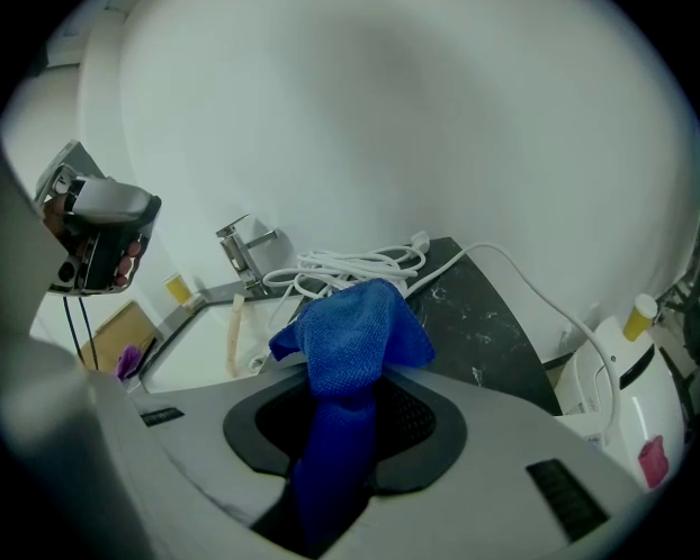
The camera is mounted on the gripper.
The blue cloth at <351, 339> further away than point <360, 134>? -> No.
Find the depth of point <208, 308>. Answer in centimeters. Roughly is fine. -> 51 centimeters.
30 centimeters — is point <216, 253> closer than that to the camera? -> No.
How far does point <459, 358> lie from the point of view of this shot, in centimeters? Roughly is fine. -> 14 centimeters.
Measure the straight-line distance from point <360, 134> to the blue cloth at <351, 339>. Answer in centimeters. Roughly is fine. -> 40 centimeters.
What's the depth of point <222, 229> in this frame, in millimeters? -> 411 millimeters.
